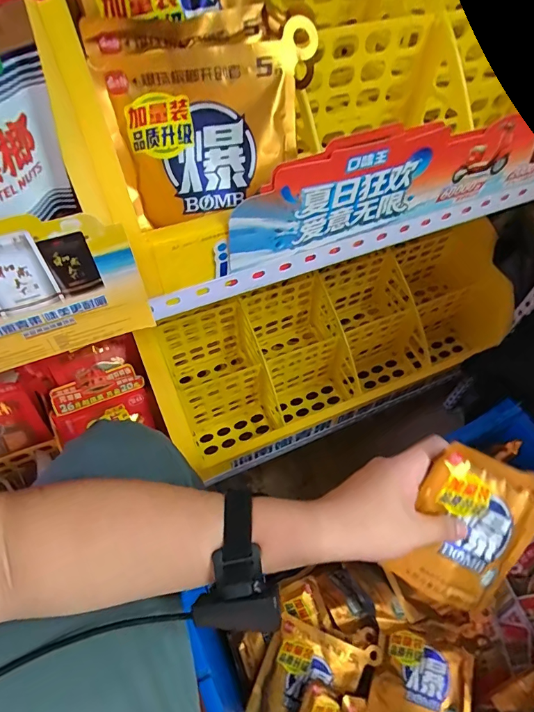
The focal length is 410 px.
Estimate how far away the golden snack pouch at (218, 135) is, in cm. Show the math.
Endpoints: (104, 91), (318, 38)
True size ≈ 15.4 cm
Size in pixels = √((318 - 104)² + (91 - 38)²) = 220 px
Distance = focal length × true size / size in pixels = 410 × 15.4 / 220 = 28.7 cm
